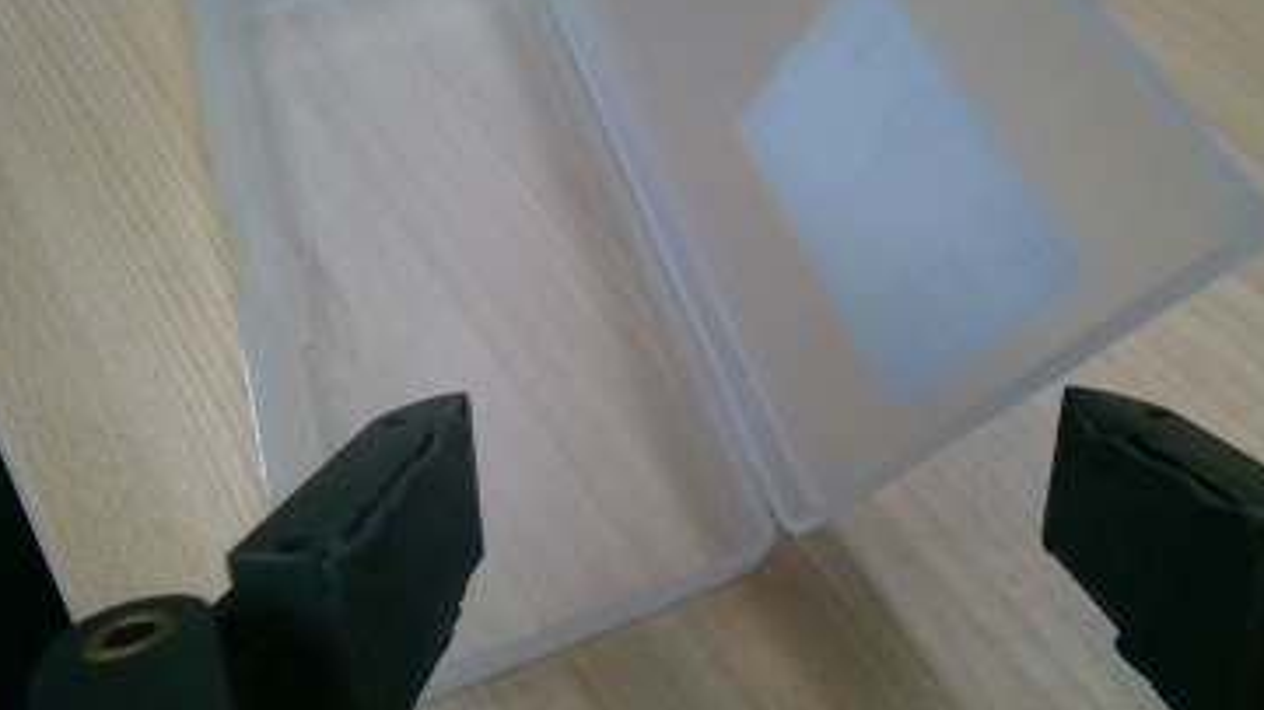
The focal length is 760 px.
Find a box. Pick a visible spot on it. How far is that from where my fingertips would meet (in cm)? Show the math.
Where the fingertips would meet: at (758, 436), depth ≈ 11.2 cm
Box: at (733, 208), depth ≈ 16.1 cm
Forward = object depth − fingertip depth = 16.1 − 11.2 = 4.9 cm
Right of the fingertips ≈ -0.1 cm
Down from the fingertips ≈ -4.5 cm
Distance = √(forward² + right² + down²) = √(4.9² + (-0.1)² + (-4.5)²) = 6.7 cm
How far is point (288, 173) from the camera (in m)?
0.165
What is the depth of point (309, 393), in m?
0.144
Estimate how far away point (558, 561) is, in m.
0.131
